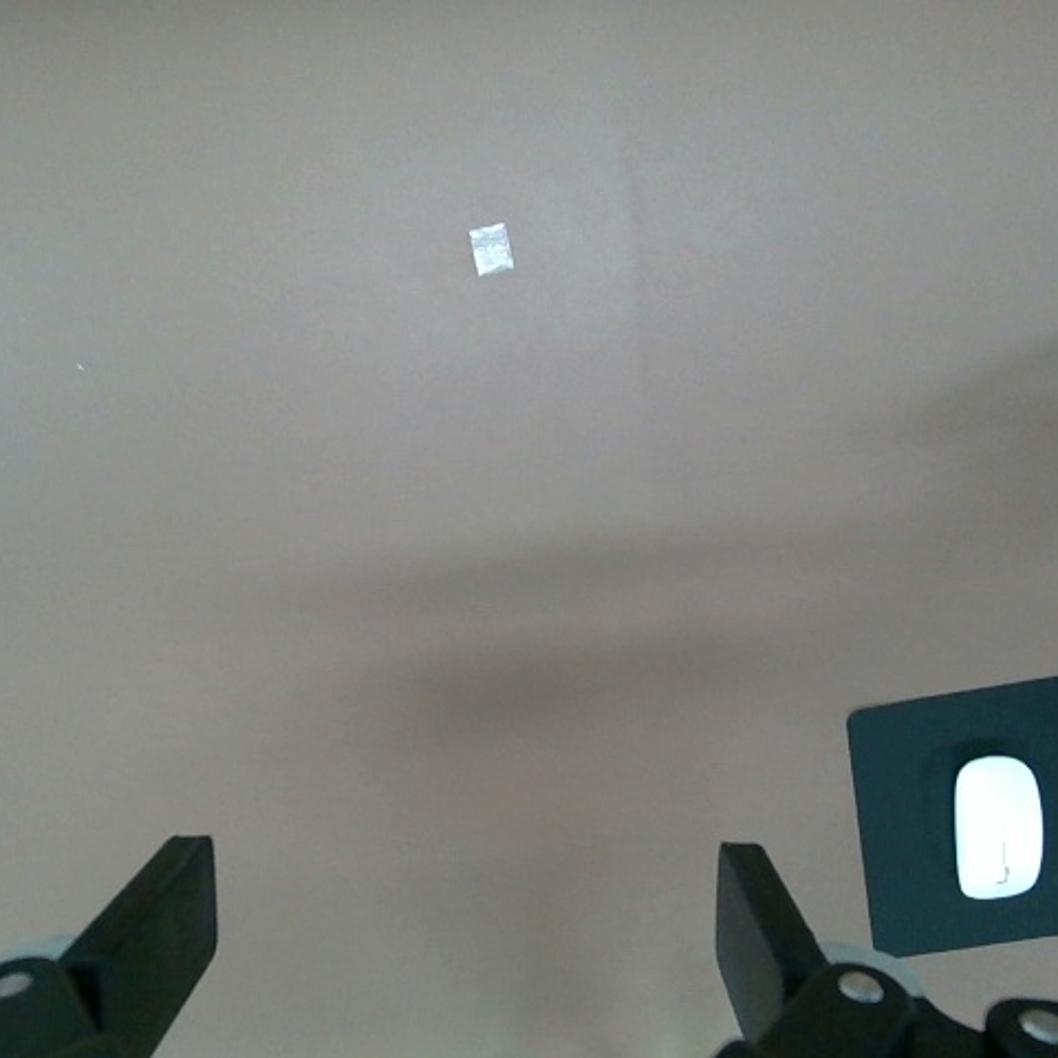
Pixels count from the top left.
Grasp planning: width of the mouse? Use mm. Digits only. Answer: 62
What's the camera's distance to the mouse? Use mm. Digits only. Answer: 607
